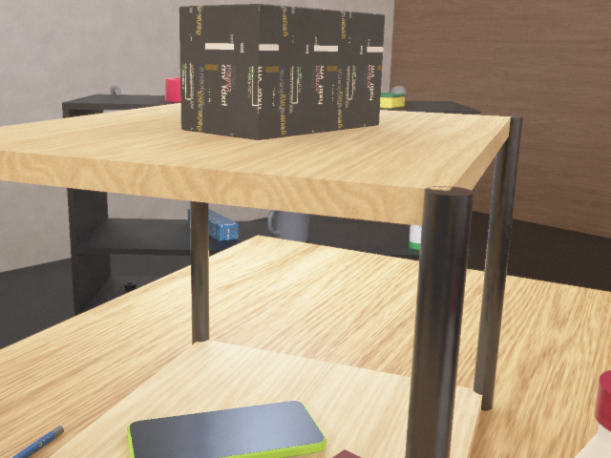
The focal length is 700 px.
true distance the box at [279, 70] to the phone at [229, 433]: 293 mm
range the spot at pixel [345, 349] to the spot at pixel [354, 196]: 498 mm
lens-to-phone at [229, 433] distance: 546 mm
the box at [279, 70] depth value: 404 mm
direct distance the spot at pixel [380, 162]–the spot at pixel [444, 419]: 121 mm
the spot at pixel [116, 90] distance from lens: 1654 mm
